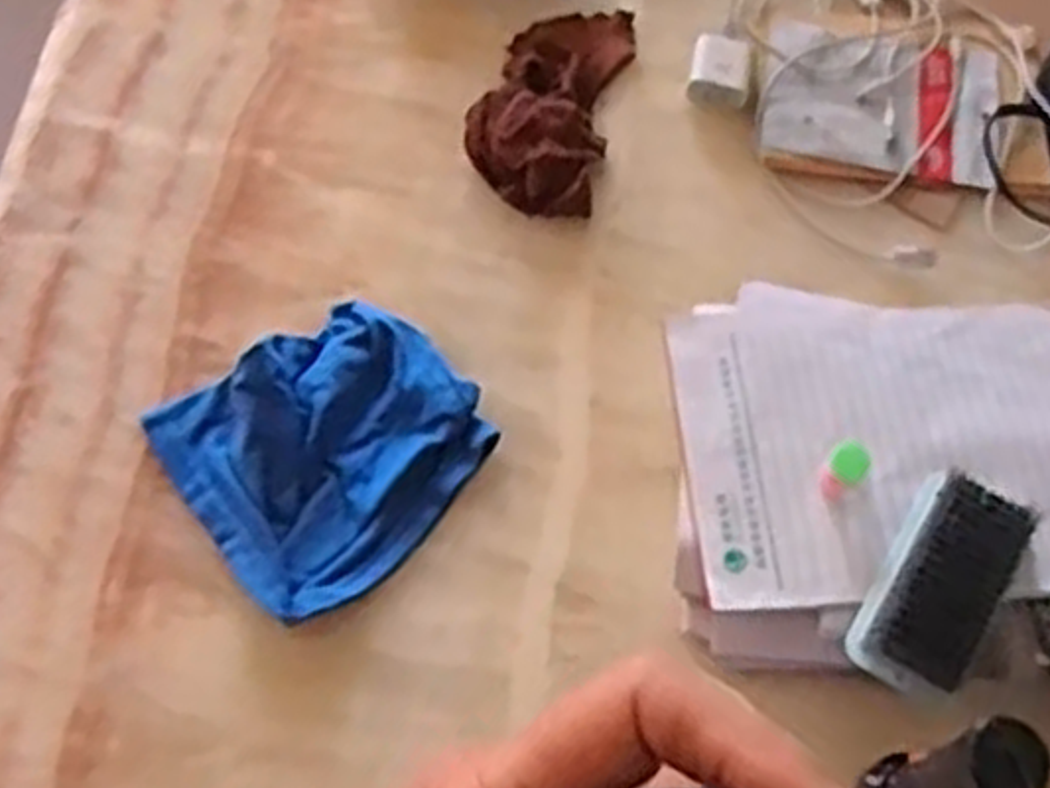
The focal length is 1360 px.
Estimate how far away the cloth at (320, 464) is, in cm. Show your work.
Edge pixels: (218, 553), (474, 383)
Real size across the view ≈ 18.1 cm
Apparent size = √((474 − 218)² + (553 − 383)²) = 307 px
Depth = focal length × real size / apparent size = 1360 × 18.1 / 307 = 80.2 cm
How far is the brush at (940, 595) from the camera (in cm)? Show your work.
Edge pixels: (992, 490), (889, 687)
Real size across the view ≈ 12.0 cm
Apparent size = √((992 − 889)² + (687 − 490)²) = 222 px
Depth = focal length × real size / apparent size = 1360 × 12.0 / 222 = 73.5 cm
